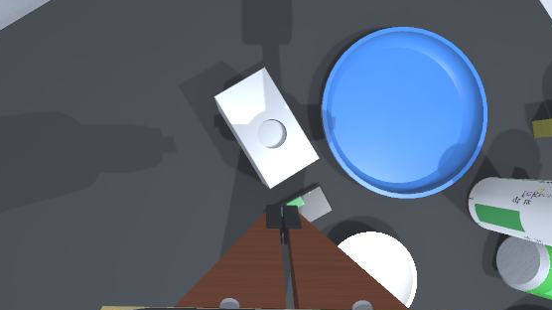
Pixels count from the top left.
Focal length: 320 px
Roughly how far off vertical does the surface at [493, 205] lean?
0 degrees
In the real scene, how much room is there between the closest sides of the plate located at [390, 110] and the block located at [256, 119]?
25 mm
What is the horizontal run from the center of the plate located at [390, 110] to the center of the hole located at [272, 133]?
135 mm
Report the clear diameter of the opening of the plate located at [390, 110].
154 mm
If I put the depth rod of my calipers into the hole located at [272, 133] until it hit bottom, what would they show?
5 mm
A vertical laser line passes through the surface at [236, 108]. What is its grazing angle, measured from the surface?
90 degrees
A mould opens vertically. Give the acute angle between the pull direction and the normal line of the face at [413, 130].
0 degrees
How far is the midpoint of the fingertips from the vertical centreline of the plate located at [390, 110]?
156 mm
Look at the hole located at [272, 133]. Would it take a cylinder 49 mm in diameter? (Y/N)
N
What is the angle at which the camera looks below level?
83 degrees
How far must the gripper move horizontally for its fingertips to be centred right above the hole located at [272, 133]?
44 mm
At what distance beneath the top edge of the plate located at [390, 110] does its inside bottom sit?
16 mm
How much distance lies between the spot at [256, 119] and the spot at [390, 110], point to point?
152 mm
